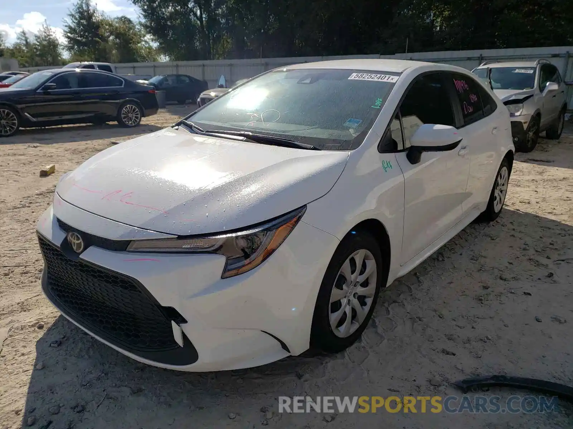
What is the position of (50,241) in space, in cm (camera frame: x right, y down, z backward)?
(-125, 14, -230)

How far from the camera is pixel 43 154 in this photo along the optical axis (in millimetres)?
8125

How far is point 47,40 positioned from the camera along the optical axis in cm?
5512

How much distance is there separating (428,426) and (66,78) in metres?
11.3

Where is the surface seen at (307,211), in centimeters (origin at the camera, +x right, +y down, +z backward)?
(10, -2, -212)

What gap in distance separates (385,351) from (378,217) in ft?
2.70

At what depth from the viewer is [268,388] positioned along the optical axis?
7.61ft

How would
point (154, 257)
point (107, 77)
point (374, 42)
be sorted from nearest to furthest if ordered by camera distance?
point (154, 257) < point (107, 77) < point (374, 42)

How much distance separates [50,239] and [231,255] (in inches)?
41.9

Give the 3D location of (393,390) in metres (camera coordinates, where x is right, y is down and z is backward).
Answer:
(0.57, 0.94, -2.32)

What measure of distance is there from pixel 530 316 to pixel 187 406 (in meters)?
2.37

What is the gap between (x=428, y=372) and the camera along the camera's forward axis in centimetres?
246

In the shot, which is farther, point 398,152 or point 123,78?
point 123,78

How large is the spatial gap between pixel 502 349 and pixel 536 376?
25cm

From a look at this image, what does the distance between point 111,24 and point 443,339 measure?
53.7 metres

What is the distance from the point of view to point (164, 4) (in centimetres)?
3728

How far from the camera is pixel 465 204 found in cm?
380

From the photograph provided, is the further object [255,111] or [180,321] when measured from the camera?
[255,111]

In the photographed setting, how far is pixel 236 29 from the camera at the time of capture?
34.0 meters

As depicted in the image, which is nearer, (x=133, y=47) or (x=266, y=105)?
(x=266, y=105)

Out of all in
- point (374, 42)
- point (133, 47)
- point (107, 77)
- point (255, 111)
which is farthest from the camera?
point (133, 47)

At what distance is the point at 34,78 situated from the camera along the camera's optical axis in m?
10.5

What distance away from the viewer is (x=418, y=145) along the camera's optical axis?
2.76 m
